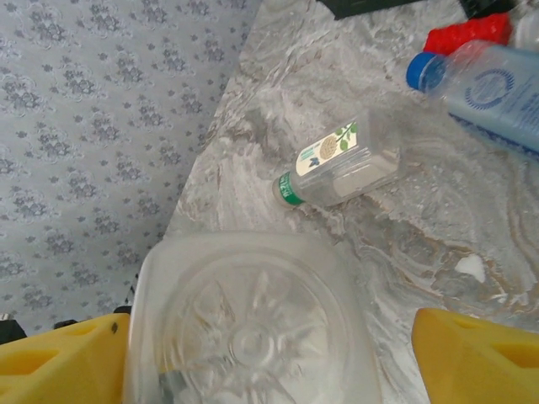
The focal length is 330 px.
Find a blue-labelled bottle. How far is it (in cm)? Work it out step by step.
Position in the image: (485, 83)
Edge pixels: (469, 130), (488, 43)
Apparent span = sqrt((488 - 469)^2 + (130 - 43)^2) = 89 px
Actual span: about 6.0 cm
Depth = focal length * actual span / apparent span = 330 * 6.0 / 89 = 22.2 cm
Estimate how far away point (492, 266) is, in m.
0.237
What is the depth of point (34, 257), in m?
0.590
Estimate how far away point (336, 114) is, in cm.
39.8
